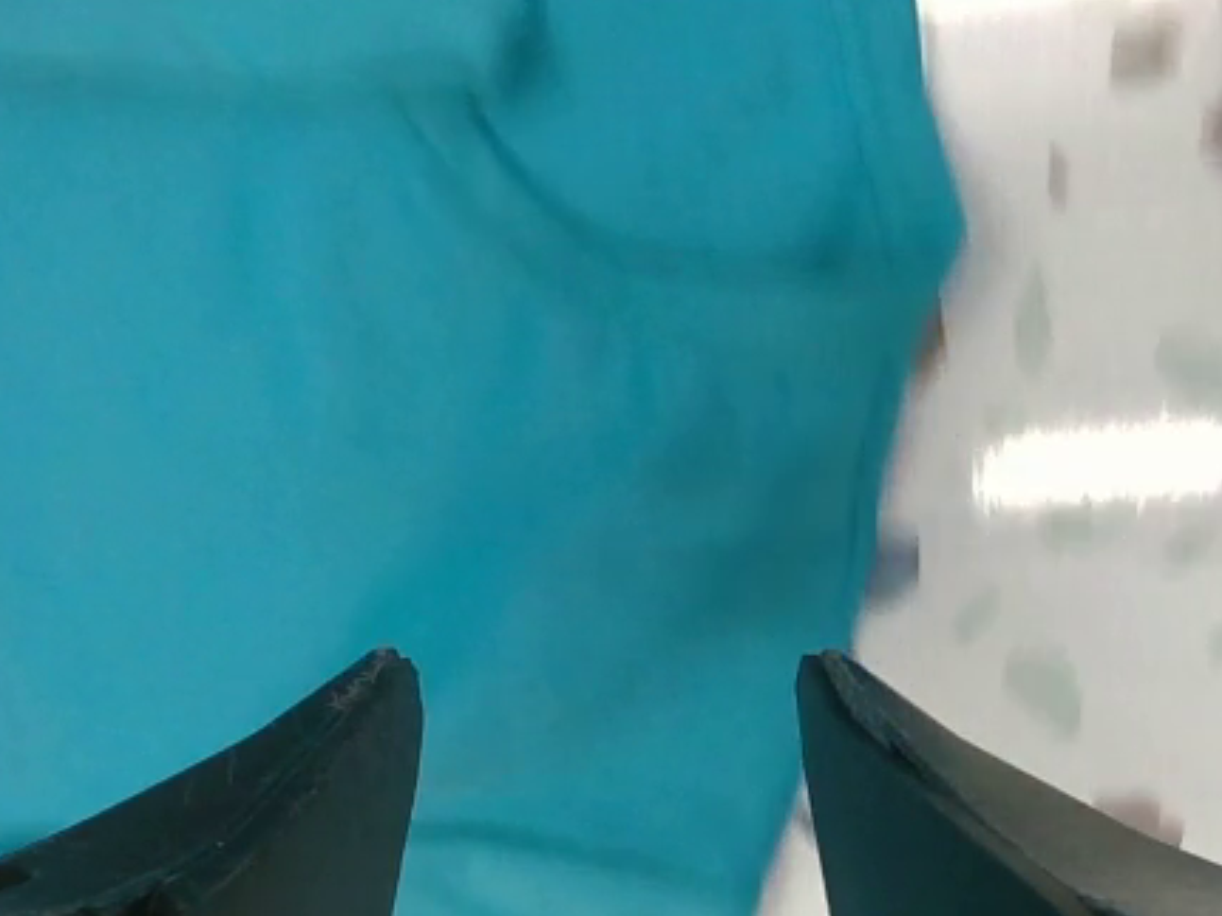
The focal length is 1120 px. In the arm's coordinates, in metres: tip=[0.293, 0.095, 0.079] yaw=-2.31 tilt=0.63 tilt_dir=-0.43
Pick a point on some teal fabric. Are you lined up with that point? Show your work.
Teal fabric: at (443, 296)
Going straight down, the gripper lands at: (682, 547)
Error right in the picture ≈ -0.045 m
Error up in the picture ≈ 0.045 m
Picture right, in the arm's axes = (cos(yaw), sin(yaw)) = (cos(-2.31), sin(-2.31)) = (-0.674, -0.739)
Picture up, in the arm's axes = (-sin(yaw), cos(yaw)) = (0.739, -0.674)
Move = error right × picture right + error up × picture up = -0.045 × (-0.674, -0.739) + 0.045 × (0.739, -0.674) = (0.064, 0.003) m
New position = tip + move = (0.293, 0.095) + (0.064, 0.003) = (0.357, 0.098) m
Length of the move = √(0.064² + 0.003²) = 0.064 m
Lined up (within 0.02 m)? 0.064 ≥ 0.02, so no
